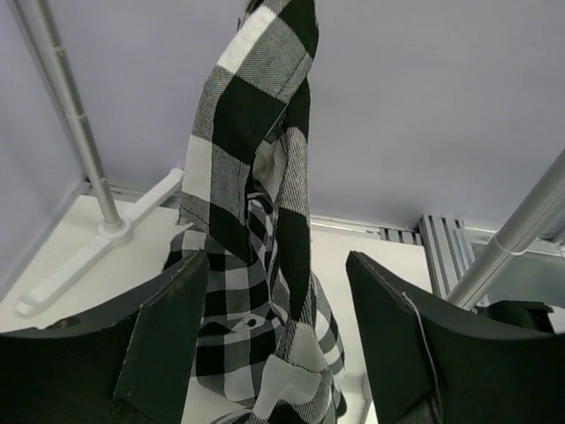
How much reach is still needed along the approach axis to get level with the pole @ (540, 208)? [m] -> 0.060 meters
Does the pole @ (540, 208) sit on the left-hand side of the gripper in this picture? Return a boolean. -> false
